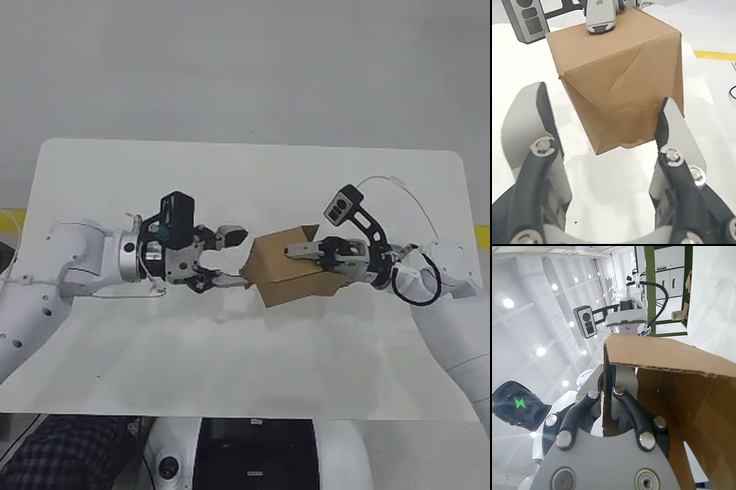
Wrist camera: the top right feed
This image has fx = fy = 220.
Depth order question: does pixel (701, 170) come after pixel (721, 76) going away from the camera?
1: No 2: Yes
1
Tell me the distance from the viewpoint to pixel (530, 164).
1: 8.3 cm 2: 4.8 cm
1
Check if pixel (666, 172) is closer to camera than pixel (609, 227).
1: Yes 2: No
1
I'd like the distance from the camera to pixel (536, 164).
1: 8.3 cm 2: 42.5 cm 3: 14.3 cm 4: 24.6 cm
1
